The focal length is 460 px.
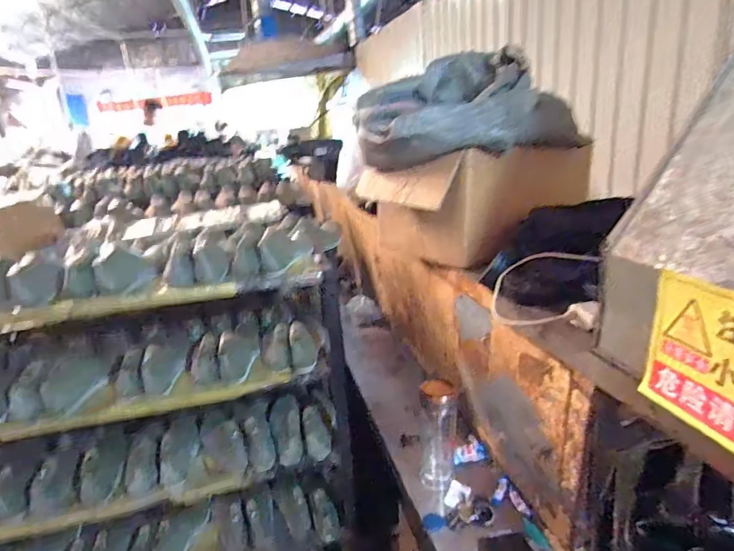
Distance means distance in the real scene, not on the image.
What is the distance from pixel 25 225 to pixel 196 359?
2.253 feet

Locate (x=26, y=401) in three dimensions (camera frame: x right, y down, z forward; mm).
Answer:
(-670, 247, 876)

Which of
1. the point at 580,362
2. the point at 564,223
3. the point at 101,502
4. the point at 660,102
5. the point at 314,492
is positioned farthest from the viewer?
the point at 314,492

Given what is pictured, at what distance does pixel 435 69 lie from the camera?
3.455 ft

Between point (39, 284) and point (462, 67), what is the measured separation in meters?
1.00

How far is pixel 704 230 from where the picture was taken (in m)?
0.46

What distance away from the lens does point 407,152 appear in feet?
2.93

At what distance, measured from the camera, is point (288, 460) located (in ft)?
3.46

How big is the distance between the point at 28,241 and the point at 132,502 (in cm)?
76.5

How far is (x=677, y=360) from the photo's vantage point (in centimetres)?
48.6

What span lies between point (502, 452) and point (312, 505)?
1.708 feet

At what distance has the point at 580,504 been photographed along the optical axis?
0.68m

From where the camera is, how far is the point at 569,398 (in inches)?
26.21

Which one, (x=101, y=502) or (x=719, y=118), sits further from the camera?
(x=101, y=502)

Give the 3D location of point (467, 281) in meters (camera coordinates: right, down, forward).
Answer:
(0.207, 0.012, 0.955)

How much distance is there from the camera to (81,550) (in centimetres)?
102.2

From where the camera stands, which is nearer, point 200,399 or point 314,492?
point 200,399

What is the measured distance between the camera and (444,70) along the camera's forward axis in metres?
1.05

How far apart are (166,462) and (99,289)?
1.382 ft

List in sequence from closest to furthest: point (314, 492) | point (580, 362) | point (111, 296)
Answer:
point (580, 362) < point (111, 296) < point (314, 492)

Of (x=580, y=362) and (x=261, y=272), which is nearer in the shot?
(x=580, y=362)

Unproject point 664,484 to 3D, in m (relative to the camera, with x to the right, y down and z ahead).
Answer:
(0.474, 0.333, 0.740)

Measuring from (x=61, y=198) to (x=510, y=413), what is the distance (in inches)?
75.32
